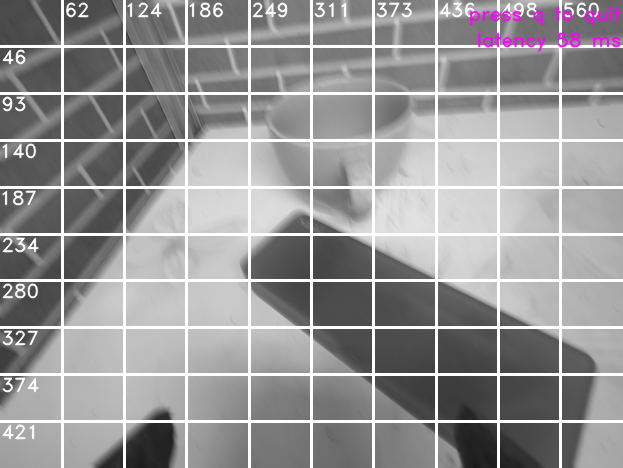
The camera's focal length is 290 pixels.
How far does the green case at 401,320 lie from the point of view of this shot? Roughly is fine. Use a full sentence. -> The distance between the lens and the green case at 401,320 is 17 cm.
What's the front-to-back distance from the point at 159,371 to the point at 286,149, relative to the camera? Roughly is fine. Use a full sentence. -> From the camera, the point at 286,149 is more distant than the point at 159,371 by 4 cm.
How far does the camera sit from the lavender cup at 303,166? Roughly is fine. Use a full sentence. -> The lavender cup at 303,166 is at a depth of 23 cm.
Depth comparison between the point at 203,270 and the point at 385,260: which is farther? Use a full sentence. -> Between the point at 203,270 and the point at 385,260, the more distant from the lens is the point at 203,270.
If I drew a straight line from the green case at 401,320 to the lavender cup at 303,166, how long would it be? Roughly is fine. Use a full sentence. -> Taking depth into account, the green case at 401,320 and the lavender cup at 303,166 are 13 cm apart.
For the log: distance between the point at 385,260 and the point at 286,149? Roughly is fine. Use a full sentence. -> A straight line from the point at 385,260 to the point at 286,149 would be 11 cm long.
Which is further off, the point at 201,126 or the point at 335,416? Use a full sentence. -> Of the point at 201,126 and the point at 335,416, the more remote from the camera is the point at 201,126.
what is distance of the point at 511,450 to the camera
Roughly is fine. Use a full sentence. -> Relative to the camera, the point at 511,450 sits at a depth of 7 cm.
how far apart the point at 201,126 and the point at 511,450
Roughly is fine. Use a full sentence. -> The point at 201,126 and the point at 511,450 are 52 cm apart.
